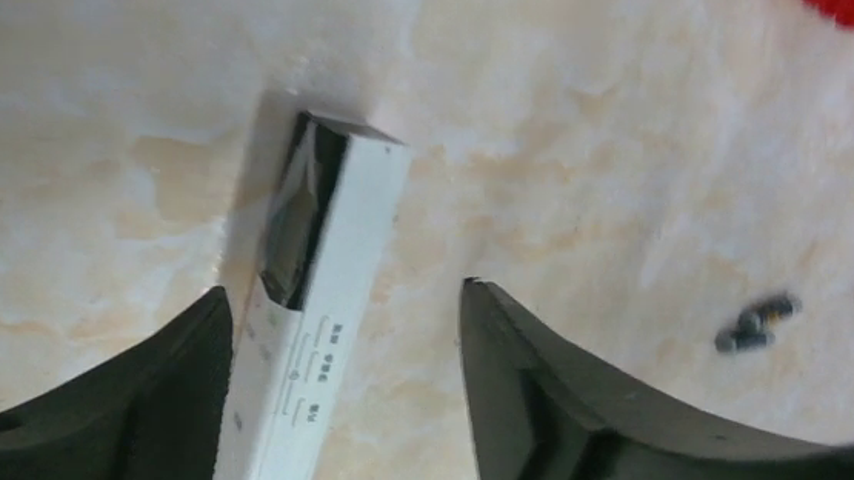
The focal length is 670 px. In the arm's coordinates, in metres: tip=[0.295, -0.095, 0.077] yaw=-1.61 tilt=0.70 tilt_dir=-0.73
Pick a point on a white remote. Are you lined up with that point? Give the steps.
White remote: at (331, 306)
Going straight down, the gripper lands at: (285, 236)
Offset right in the image ~ 0.010 m
Offset up in the image ~ -0.021 m
Image right, in the arm's axes = (cos(yaw), sin(yaw)) = (cos(-1.61), sin(-1.61)) = (-0.039, -0.999)
Image up, in the arm's axes = (-sin(yaw), cos(yaw)) = (0.999, -0.039)
Move = offset right * image right + offset up * image up = 0.010 * (-0.039, -0.999) + (-0.021) * (0.999, -0.039) = (-0.021, -0.009) m
Goal = tip + move = (0.295, -0.095) + (-0.021, -0.009) = (0.274, -0.104) m
Distance to move = sqrt((-0.021)**2 + (-0.009)**2) = 0.023 m
Lined up (within 0.02 m)? 0.023 >= 0.02, so no
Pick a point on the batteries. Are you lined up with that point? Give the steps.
Batteries: at (759, 322)
Going straight down, the gripper lands at: (285, 236)
Offset right in the image ~ 0.280 m
Offset up in the image ~ -0.110 m
Image right, in the arm's axes = (cos(yaw), sin(yaw)) = (cos(-1.61), sin(-1.61)) = (-0.039, -0.999)
Image up, in the arm's axes = (-sin(yaw), cos(yaw)) = (0.999, -0.039)
Move = offset right * image right + offset up * image up = 0.280 * (-0.039, -0.999) + (-0.110) * (0.999, -0.039) = (-0.121, -0.275) m
Goal = tip + move = (0.295, -0.095) + (-0.121, -0.275) = (0.174, -0.370) m
Distance to move = sqrt((-0.121)**2 + (-0.275)**2) = 0.300 m
Lined up (within 0.02 m)? 0.300 >= 0.02, so no
